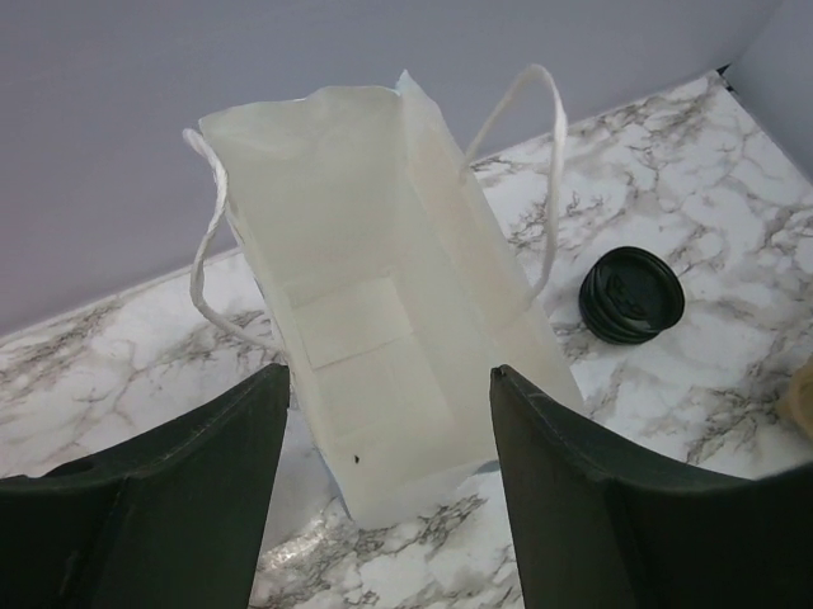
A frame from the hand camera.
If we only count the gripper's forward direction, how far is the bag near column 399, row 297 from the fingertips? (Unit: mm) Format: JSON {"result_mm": 259}
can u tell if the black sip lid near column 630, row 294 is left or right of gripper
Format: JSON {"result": "right"}
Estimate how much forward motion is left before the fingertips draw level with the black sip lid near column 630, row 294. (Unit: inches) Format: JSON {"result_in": 9.5}
